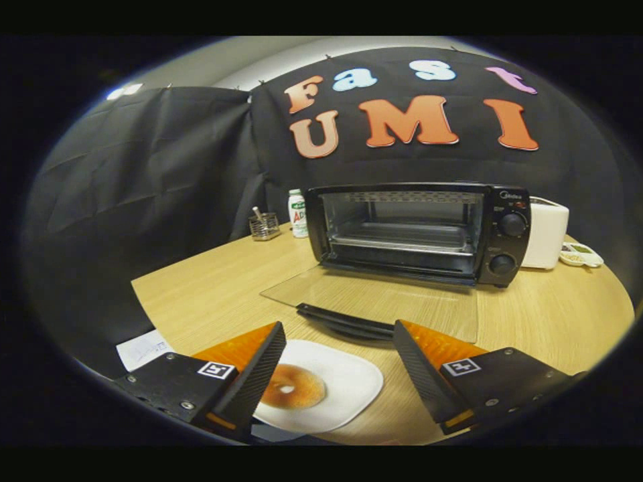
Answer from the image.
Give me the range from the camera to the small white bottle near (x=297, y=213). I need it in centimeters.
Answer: 65.5 centimeters
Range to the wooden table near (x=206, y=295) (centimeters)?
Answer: 37.4 centimeters
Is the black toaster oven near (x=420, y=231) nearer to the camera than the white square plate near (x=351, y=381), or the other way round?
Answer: the white square plate
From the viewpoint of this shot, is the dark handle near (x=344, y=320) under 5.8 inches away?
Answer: no
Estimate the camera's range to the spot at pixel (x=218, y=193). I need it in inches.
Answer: 40.2 inches
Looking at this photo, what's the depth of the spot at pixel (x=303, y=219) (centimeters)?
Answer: 67.1 centimeters
